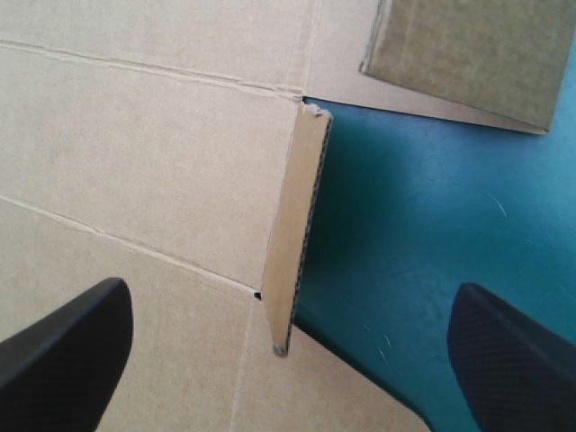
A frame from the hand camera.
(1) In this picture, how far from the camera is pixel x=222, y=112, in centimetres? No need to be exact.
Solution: around 24 centimetres
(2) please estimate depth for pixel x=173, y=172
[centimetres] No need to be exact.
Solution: around 25 centimetres
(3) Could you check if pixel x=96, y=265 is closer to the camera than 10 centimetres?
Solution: no
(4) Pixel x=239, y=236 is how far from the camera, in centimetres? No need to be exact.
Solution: around 24 centimetres
